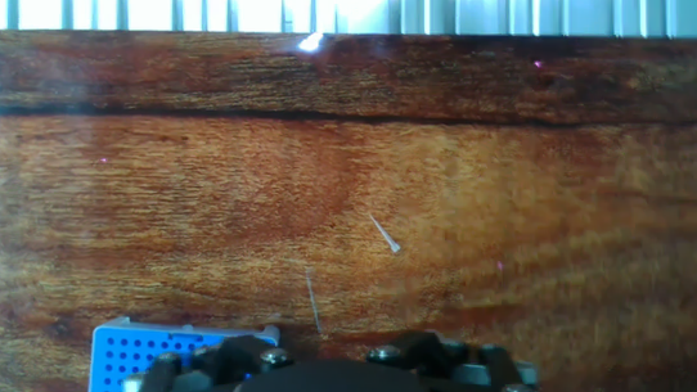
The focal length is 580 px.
camera-to-point [319, 156] distance (m): 0.42
line length point [31, 275] to point [319, 156] (m): 0.22
point [611, 9] depth from viewpoint (m): 0.42
point [99, 226] depth (m): 0.42
range to point [121, 99] (m): 0.42
line length point [99, 226] to point [121, 99] (m): 0.09
